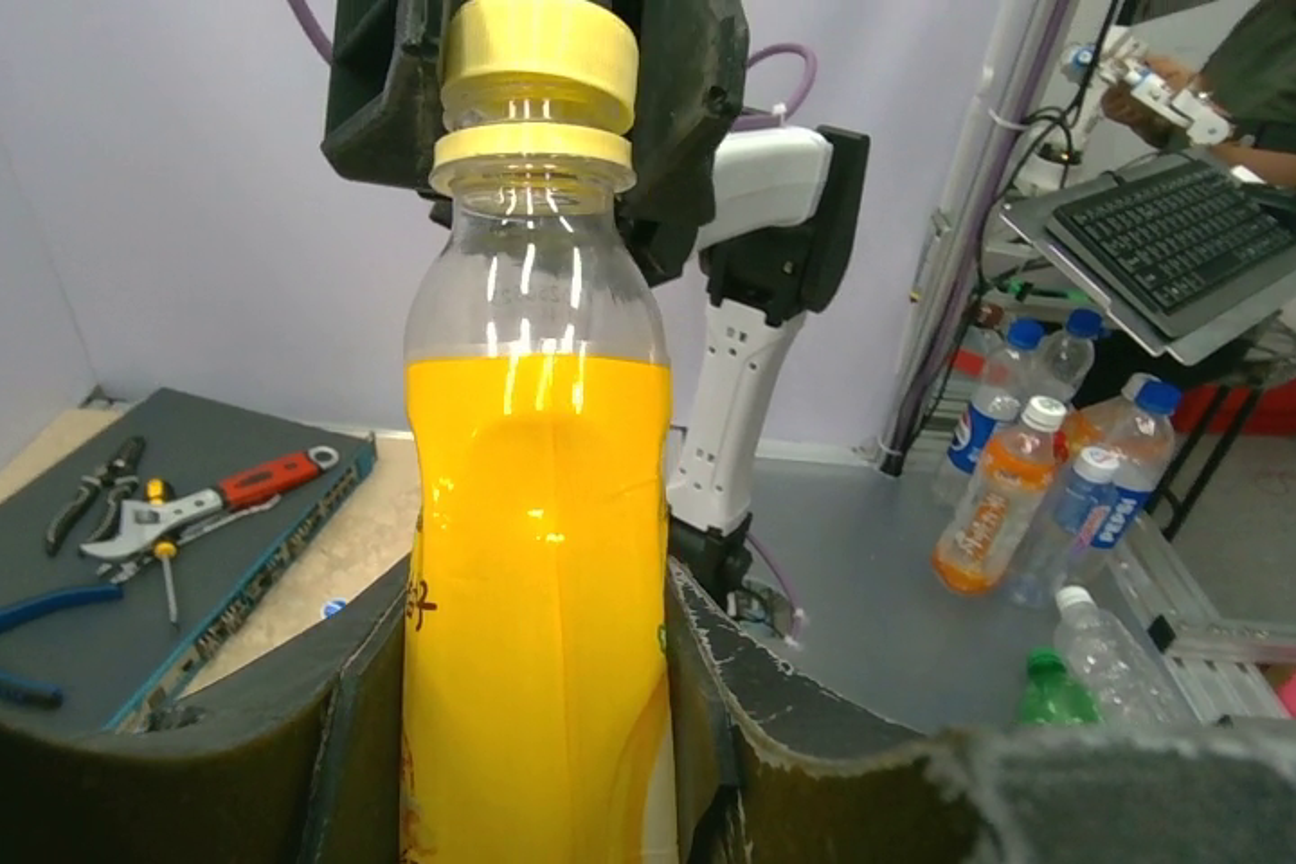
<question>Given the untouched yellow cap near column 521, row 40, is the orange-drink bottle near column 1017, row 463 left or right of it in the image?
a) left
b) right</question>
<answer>b</answer>
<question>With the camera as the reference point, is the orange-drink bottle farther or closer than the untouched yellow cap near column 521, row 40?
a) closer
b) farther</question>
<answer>b</answer>
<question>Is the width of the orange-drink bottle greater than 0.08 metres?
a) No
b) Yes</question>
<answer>a</answer>
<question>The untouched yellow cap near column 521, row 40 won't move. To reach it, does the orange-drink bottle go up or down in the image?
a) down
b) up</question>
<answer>b</answer>
